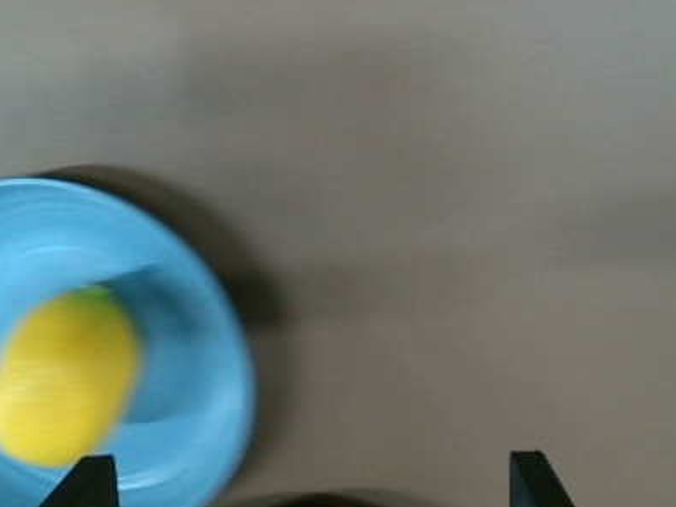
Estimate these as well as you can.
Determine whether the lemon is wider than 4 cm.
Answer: yes
